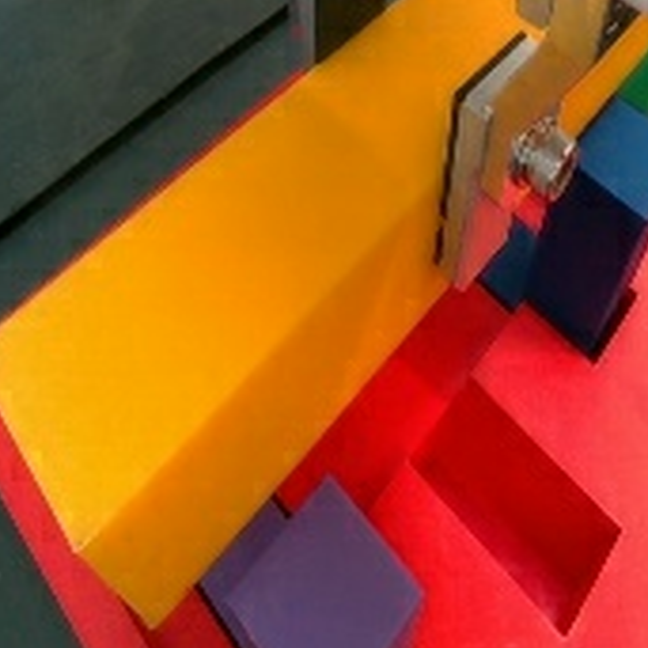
camera-nearest of the point at (187, 418) and the point at (255, 77) - The point at (187, 418).
depth of the point at (380, 513) - 19.0 cm.
the point at (255, 77) / the point at (380, 513) distance - 24.5 cm.
depth of the point at (358, 233) - 11.2 cm.
